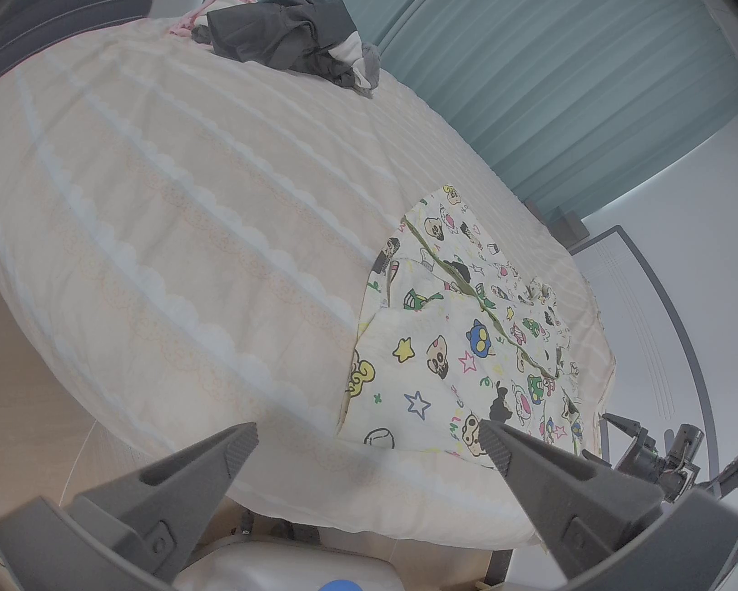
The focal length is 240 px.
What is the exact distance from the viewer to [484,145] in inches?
50.31

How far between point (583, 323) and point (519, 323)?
1.563ft

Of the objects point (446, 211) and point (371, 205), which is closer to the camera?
point (371, 205)

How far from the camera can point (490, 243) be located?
45.4cm

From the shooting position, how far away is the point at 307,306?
0.173 metres

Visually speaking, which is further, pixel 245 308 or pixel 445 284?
pixel 445 284

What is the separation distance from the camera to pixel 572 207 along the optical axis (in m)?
1.341

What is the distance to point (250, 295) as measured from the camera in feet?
0.498

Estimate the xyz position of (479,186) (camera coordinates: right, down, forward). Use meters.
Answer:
(0.358, -0.357, 0.688)

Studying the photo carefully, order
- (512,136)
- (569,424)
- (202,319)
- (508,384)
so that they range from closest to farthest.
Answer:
(202,319) < (508,384) < (569,424) < (512,136)

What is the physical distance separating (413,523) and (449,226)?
0.398 m

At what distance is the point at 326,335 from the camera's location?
17.1 centimetres

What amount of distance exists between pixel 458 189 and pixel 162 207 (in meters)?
0.559

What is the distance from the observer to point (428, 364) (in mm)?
202

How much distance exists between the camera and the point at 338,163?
28.2cm

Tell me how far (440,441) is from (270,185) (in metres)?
0.281

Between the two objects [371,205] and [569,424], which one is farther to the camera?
[569,424]

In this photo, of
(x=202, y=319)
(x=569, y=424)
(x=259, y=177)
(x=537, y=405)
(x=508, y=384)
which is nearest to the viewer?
(x=202, y=319)

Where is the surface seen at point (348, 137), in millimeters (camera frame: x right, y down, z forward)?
(-32, -247, 331)

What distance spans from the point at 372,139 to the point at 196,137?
0.282 metres

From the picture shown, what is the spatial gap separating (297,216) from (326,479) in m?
0.213

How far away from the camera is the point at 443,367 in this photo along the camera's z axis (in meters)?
0.219

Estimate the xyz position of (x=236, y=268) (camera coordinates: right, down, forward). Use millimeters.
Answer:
(-94, -20, 153)
